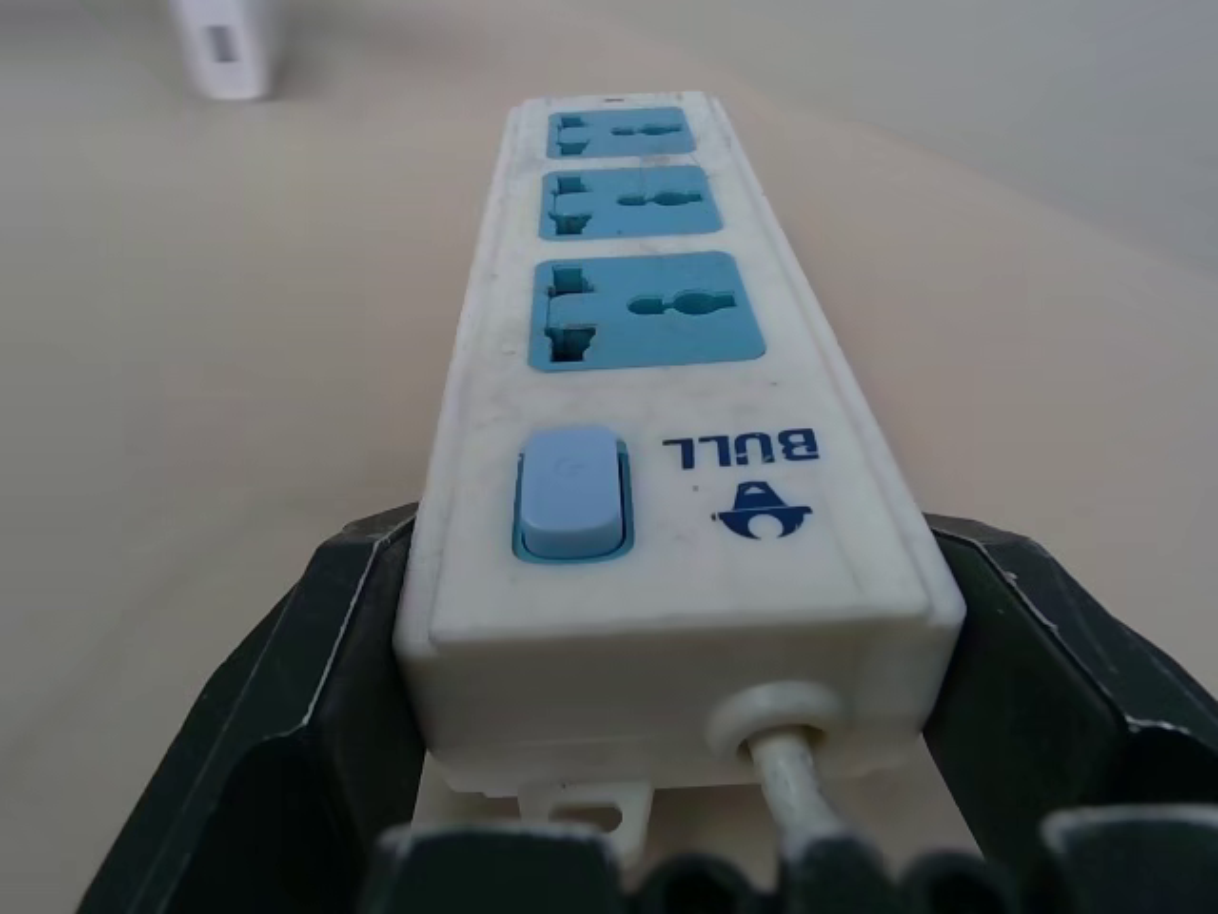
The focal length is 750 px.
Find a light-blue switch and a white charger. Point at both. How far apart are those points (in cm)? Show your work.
Light-blue switch: at (573, 518), depth ~ 7.3 cm
White charger: at (678, 579), depth ~ 7.1 cm
Difference across the image ~ 1.1 cm
Depth difference = 7.3 - 7.1 = 0.2 cm
Straight-line distance = sqrt(difference across the image**2 + depth difference**2) = sqrt(1.1**2 + 0.2**2) = 1.1 cm
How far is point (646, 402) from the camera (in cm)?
9.1
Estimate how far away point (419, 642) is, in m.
0.068
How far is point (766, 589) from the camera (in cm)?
7.0
